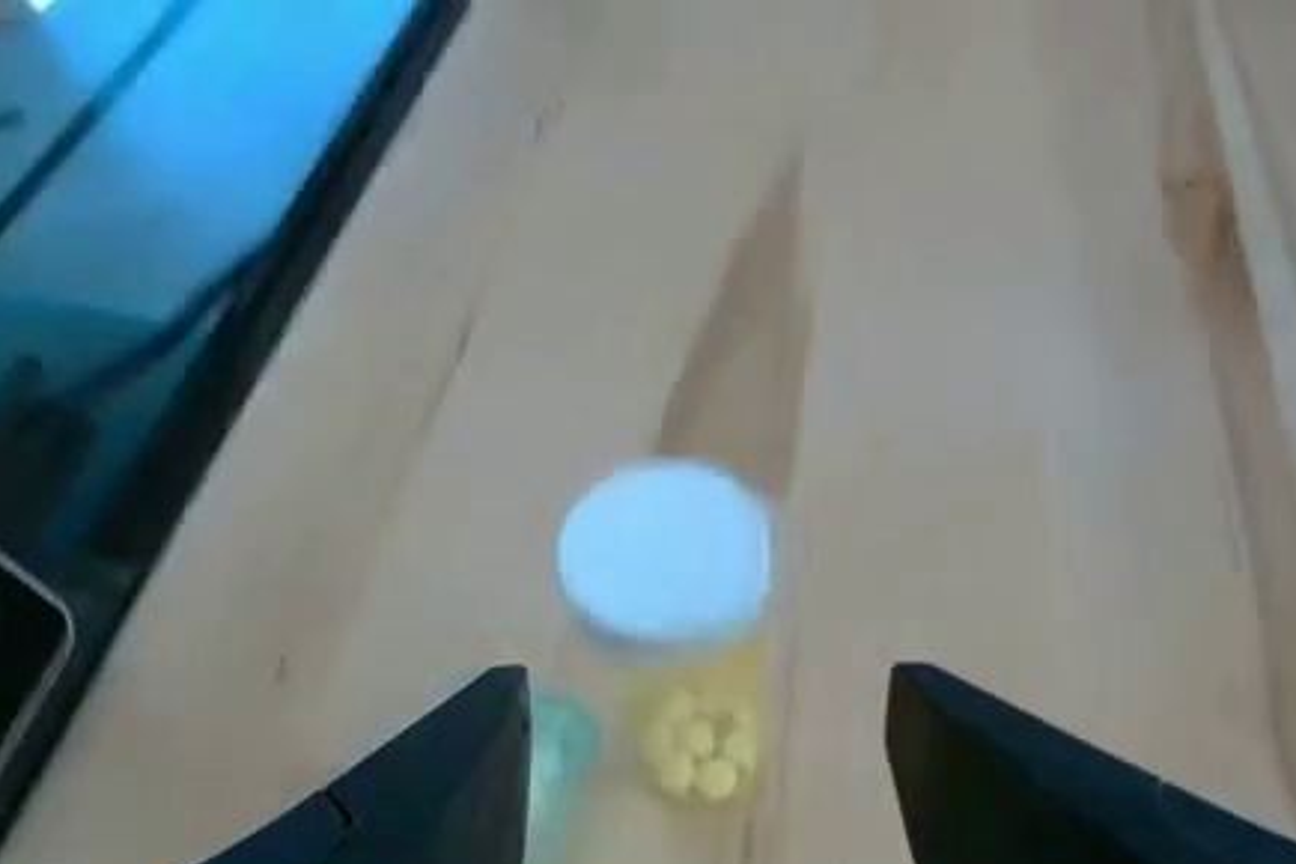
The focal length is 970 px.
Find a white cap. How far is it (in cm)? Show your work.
Position in the image: (662, 549)
Endpoints: (558, 552), (770, 552)
Span in pixels = 770 - 558 = 212 px
Real span ≈ 2.6 cm
Distance = focal length · real span / span in pixels = 970 · 2.6 / 212 = 11.9 cm
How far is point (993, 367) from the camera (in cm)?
20.8
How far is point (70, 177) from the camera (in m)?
1.823
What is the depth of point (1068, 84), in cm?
26.1
